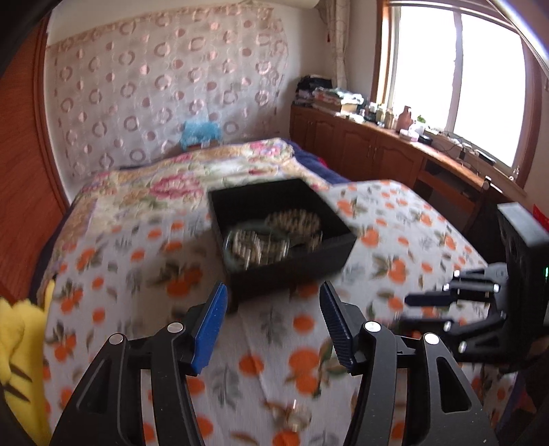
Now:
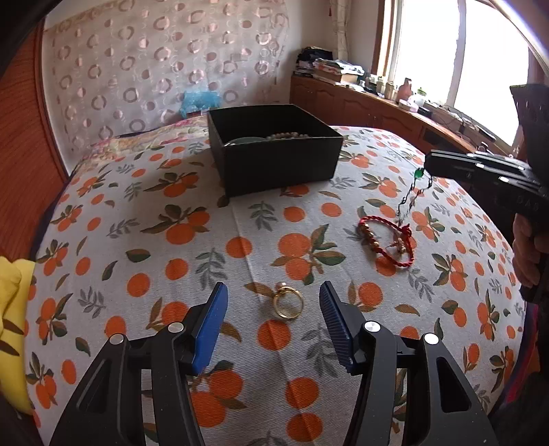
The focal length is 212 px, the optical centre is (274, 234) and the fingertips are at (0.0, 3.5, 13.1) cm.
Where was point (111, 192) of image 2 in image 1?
[111, 279]
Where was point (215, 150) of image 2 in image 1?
[217, 239]
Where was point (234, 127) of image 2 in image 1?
[237, 207]
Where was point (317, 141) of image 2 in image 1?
[331, 249]
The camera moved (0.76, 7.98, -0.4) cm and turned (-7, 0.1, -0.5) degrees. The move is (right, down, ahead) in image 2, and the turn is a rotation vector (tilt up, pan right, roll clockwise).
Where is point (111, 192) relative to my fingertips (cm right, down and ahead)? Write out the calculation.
In image 1: (111, 279)
Lens distortion: too large to triangulate
Depth by eye ~ 20.4 cm
Right of the camera ~ -20.4 cm
Down from the camera ~ -5.2 cm
From the fingertips = (right, down, depth) - fingertips = (-20.4, -5.2, 20.4) - (0.0, 3.5, 13.1) = (-20.4, -8.7, 7.3) cm
Would closing now pinch that exact spot? no
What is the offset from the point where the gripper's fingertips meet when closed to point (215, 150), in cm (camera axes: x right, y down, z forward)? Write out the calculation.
In image 1: (217, 239)
Lens distortion: too large to triangulate
Depth by eye ~ 20.7 cm
Right of the camera ~ -6.2 cm
Down from the camera ~ -8.9 cm
From the fingertips = (right, down, depth) - fingertips = (-6.2, -8.9, 20.7) - (0.0, 3.5, 13.1) = (-6.2, -12.4, 7.6) cm
Would closing now pinch that exact spot? no
